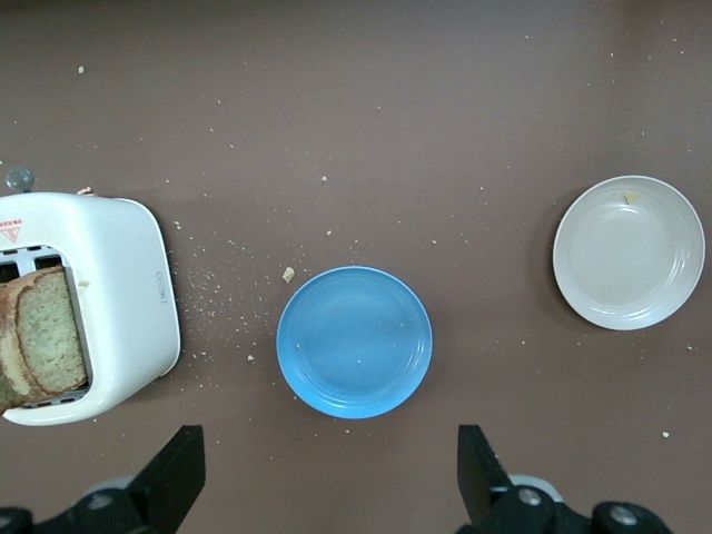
1. If the image were cropped to keep only x >= width / 2, would the top bread slice @ <40, 347> be cut out?
yes
2. To keep clear of the toaster @ <105, 239>, should the operator jog the gripper to the left or right, as seen in the camera image?
right
3. Which image half, right or left, should the arm drop a lid in so it shares a side with the top bread slice @ <40, 347>?
left
